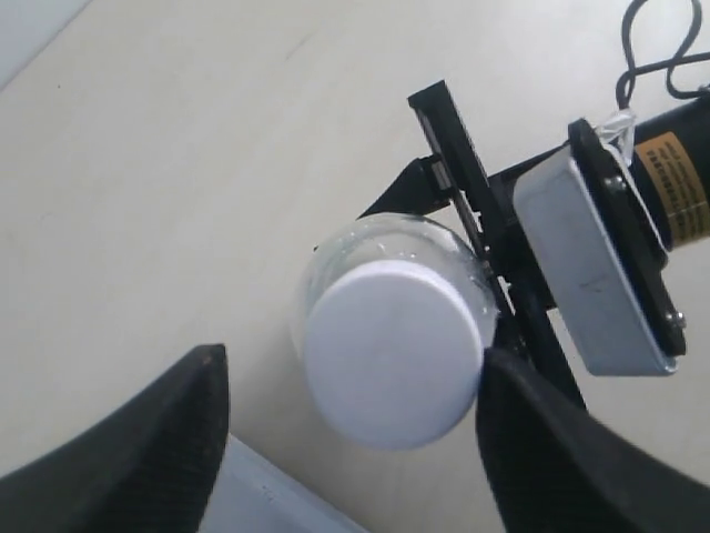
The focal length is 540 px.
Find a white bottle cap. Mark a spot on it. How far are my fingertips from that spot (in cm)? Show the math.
Where the fingertips would meet: pixel (360, 386), depth ≈ 12.0 cm
White bottle cap: pixel (393, 347), depth ≈ 11.6 cm
Ahead = object depth − fingertip depth = 11.6 − 12.0 = -0.4 cm
Right of the fingertips ≈ 0.7 cm
Down from the fingertips ≈ -0.9 cm
Straight-line distance = √(ahead² + right² + down²) = √((-0.4)² + 0.7² + (-0.9)²) = 1.2 cm
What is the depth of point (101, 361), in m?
0.322
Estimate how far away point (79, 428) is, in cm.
31.1
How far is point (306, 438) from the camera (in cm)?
31.4
